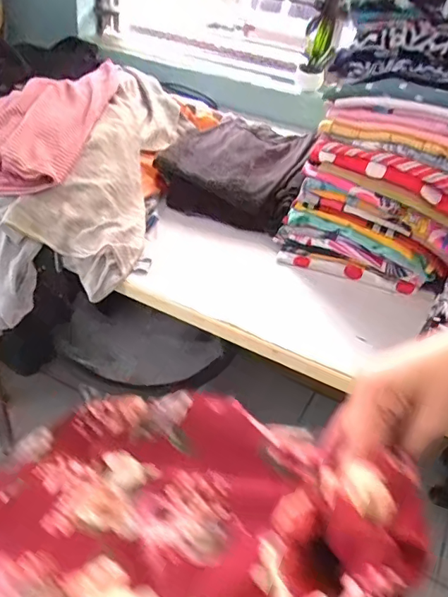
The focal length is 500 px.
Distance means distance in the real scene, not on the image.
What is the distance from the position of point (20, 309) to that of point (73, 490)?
23.2cm

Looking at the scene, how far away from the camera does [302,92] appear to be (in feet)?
3.444

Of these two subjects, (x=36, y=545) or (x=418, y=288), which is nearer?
(x=36, y=545)

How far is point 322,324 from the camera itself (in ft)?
1.853

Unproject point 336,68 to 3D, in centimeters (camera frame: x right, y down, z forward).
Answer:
(12.1, -24.8, 55.4)

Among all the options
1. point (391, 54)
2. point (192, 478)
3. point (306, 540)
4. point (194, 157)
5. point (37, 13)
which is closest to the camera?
point (306, 540)

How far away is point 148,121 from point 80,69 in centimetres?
42.6

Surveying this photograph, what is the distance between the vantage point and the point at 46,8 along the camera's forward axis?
122.8 cm

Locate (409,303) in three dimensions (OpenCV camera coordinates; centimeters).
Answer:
(22.0, 0.7, 60.5)

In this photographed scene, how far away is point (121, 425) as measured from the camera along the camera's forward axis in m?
0.516

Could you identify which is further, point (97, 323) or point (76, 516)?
point (97, 323)

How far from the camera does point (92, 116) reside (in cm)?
70.4

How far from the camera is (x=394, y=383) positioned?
11.84 inches

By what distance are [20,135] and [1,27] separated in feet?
2.735

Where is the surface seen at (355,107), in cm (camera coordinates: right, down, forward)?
(14.4, -20.9, 56.4)

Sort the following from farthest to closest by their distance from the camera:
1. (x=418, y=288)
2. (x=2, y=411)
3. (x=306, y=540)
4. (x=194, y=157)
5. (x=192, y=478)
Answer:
(x=2, y=411), (x=194, y=157), (x=418, y=288), (x=192, y=478), (x=306, y=540)

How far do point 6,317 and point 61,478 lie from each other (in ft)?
0.688

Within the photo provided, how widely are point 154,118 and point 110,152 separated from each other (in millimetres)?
173

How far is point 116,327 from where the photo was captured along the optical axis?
3.590ft

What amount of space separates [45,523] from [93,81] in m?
0.619

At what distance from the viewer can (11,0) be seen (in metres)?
1.240

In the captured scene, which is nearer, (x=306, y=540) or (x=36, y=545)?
(x=306, y=540)

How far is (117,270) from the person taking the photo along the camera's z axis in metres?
0.574
